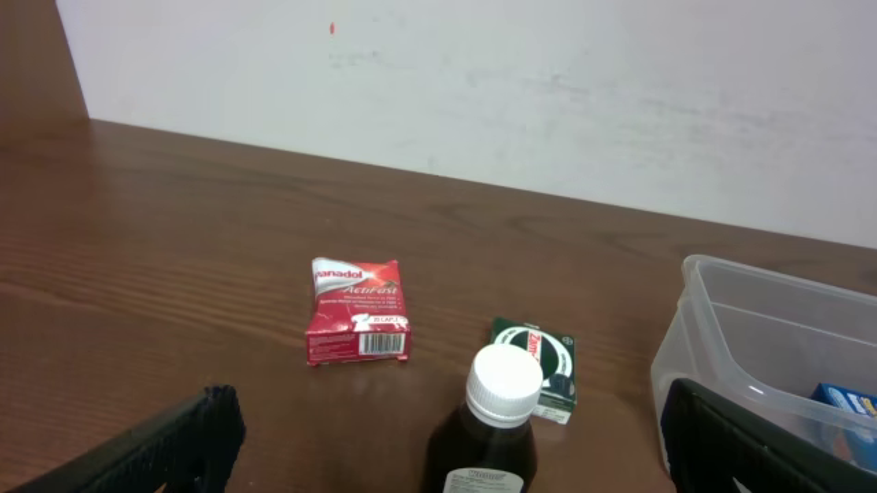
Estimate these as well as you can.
How far to the left or right of where the gripper is pointing is the white cap? right by 0.025 metres
Distance from the jaw tips to the green Zam-Buk box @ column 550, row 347 along the approach axis? 0.183 metres
How far forward is the bottle, measured from the fingertips along where the gripper points? 0.059 metres
Along the gripper's pointing direction, would the white cap lie beyond a 0.13 metres advance? nope
